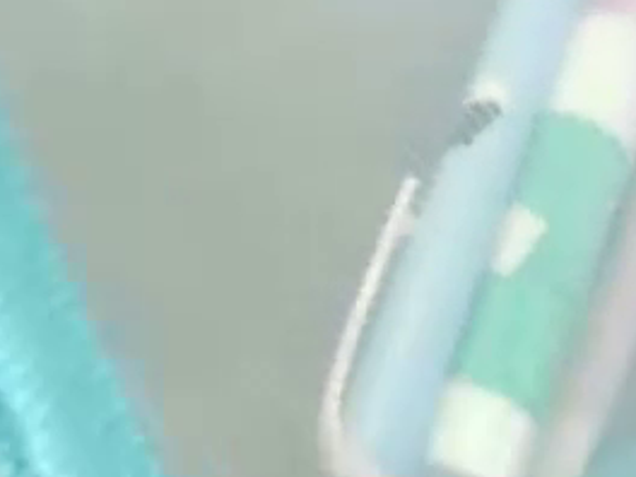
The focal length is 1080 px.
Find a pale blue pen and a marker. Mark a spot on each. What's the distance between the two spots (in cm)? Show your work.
Pale blue pen: at (430, 290), depth ≈ 19.2 cm
Marker: at (589, 138), depth ≈ 19.9 cm
Offset across the image ≈ 4.1 cm
Depth offset = 19.9 − 19.2 = 0.7 cm
Total distance = √(offset across the image² + depth offset²) = √(4.1² + 0.7²) = 4.2 cm
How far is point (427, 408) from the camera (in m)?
0.189
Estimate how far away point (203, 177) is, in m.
0.184
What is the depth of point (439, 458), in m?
0.189
